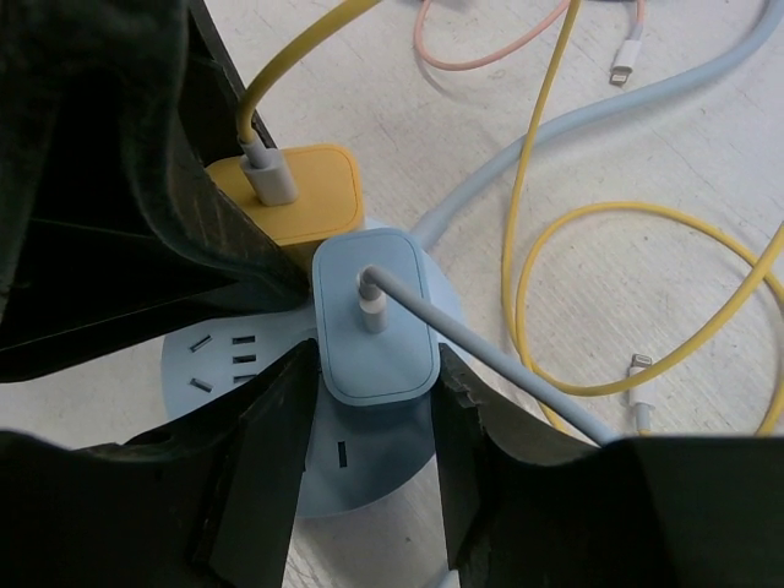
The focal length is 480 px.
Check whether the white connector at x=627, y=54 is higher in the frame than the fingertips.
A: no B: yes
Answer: B
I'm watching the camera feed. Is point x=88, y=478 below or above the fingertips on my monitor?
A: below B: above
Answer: A
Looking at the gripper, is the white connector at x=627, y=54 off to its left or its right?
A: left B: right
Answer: B
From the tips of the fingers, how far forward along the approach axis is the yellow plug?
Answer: 1.4 centimetres
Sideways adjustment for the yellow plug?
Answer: 1.0 centimetres left
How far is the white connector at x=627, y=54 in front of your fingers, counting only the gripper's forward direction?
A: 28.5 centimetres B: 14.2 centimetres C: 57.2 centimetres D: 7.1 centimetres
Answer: B
